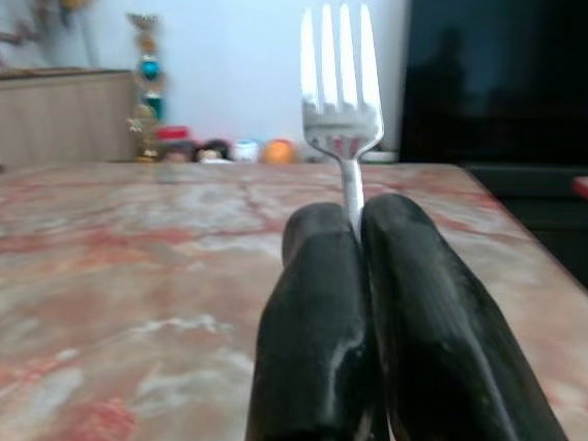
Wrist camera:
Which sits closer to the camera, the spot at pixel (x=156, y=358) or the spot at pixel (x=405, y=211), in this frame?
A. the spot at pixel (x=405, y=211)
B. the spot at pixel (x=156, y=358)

A

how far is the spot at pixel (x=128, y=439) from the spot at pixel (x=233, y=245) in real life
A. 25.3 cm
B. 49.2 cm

A

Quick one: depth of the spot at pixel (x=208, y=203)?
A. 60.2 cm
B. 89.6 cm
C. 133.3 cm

A

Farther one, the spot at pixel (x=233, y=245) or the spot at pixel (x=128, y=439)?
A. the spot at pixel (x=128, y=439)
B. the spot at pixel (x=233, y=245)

B

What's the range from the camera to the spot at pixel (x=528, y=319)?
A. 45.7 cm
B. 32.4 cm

B

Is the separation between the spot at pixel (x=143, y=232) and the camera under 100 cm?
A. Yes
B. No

A

